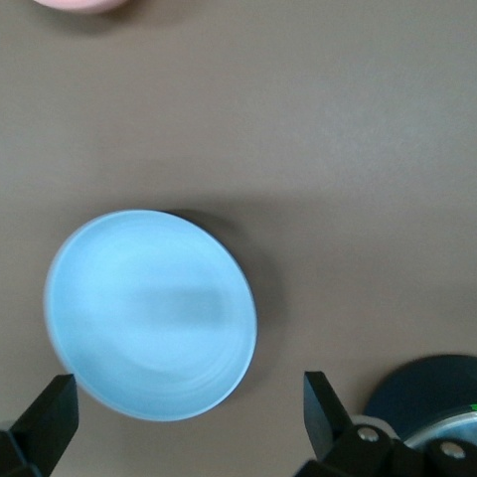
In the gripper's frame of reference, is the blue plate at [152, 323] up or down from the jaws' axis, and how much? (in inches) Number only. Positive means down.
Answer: 1.7
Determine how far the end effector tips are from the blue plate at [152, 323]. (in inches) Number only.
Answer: 8.4
